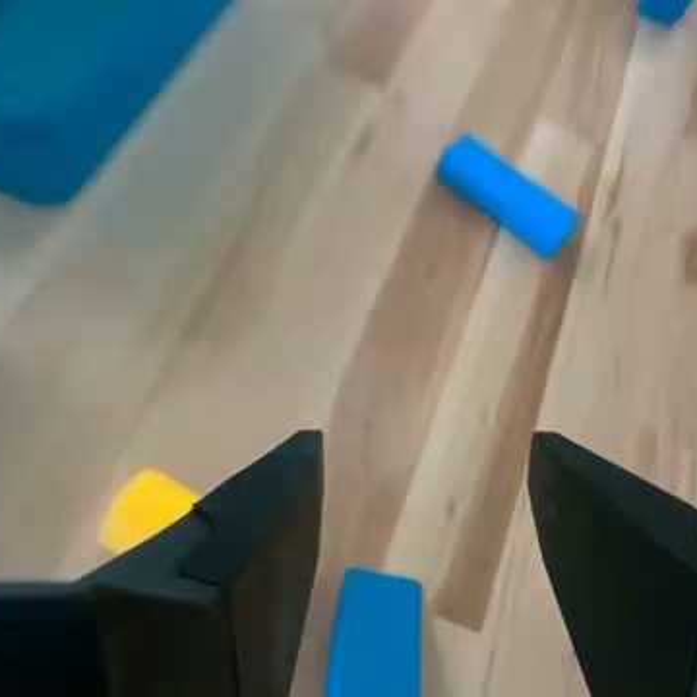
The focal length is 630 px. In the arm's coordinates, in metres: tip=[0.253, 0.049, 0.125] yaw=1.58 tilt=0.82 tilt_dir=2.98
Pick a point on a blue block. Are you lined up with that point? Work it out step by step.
Blue block: at (370, 630)
Where the gripper would land if lowered vertically: (341, 568)
Gap right in the image ≈ 0.010 m
Gap up in the image ≈ -0.021 m
Image right, in the arm's axes = (cos(yaw), sin(yaw)) = (cos(1.58), sin(1.58)) = (-0.009, 1.000)
Image up, in the arm's axes = (-sin(yaw), cos(yaw)) = (-1.000, -0.009)
Move = gap right × image right + gap up × image up = 0.010 × (-0.009, 1.000) + (-0.021) × (-1.000, -0.009) = (0.021, 0.010) m
Goal = tip + move = (0.253, 0.049) + (0.021, 0.010) = (0.274, 0.059) m
Length of the move = √(0.021² + 0.010²) = 0.023 m
Lined up (within 0.02 m)? 0.023 ≥ 0.02, so no
